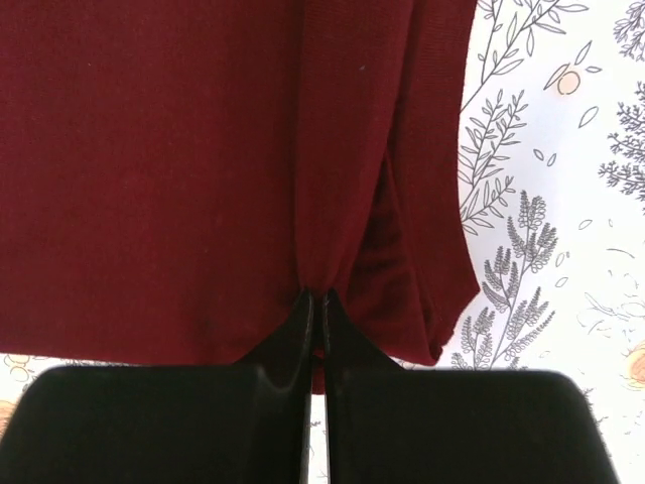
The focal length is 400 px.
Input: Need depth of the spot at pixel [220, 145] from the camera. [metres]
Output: Approx. 0.137 metres
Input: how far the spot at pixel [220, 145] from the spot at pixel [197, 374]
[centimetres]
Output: Approx. 11.5 centimetres
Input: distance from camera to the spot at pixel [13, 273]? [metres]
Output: Approx. 0.150 metres
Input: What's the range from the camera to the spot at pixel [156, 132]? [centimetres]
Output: Approx. 13.5 centimetres
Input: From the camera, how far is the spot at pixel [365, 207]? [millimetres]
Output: Approx. 139 millimetres
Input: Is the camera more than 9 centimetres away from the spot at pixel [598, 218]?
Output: Yes
